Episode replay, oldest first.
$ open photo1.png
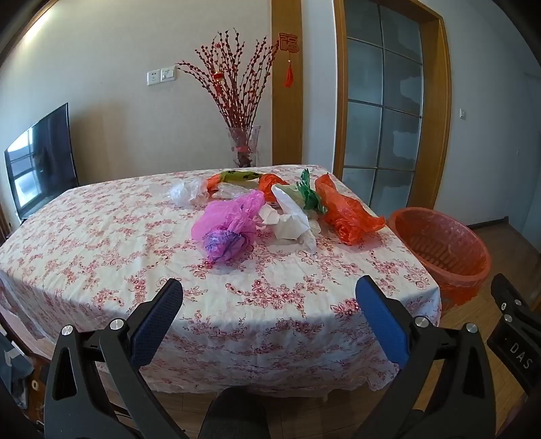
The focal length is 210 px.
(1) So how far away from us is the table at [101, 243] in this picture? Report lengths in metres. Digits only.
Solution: 0.300
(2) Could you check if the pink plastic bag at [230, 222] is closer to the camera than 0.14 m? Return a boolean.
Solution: False
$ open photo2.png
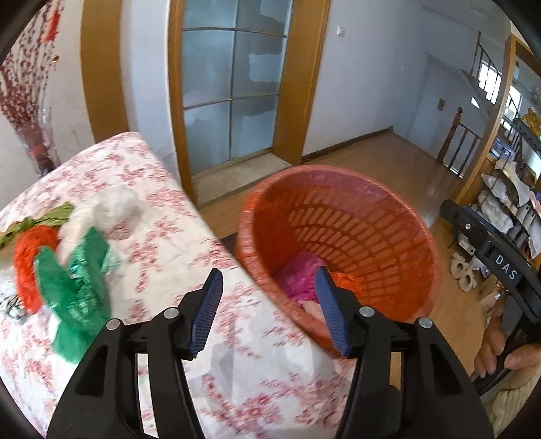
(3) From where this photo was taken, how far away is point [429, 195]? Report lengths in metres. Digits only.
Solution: 1.808
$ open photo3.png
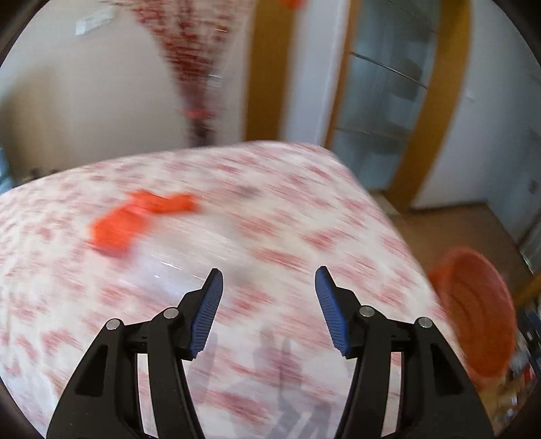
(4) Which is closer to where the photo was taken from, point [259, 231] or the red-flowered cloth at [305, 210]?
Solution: point [259, 231]
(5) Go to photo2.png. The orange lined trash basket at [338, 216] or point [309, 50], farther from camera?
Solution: point [309, 50]
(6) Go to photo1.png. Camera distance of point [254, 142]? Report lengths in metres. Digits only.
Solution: 0.772
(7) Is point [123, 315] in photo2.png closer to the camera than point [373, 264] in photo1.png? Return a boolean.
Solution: True
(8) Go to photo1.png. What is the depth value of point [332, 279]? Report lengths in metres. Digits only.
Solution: 0.254
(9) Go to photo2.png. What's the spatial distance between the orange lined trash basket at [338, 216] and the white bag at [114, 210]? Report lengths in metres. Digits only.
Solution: 0.365
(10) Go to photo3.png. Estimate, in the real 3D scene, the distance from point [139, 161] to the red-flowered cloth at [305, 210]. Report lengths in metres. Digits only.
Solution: 0.337
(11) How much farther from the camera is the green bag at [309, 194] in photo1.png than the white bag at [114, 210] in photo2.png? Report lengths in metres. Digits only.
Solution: 0.147
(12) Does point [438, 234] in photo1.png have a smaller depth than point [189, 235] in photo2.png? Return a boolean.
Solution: False
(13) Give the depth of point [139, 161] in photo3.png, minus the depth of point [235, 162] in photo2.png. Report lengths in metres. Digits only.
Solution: -1.291
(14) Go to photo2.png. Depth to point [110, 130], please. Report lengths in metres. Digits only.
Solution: 0.595
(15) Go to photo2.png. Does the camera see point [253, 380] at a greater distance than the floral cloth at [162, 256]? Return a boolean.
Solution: False
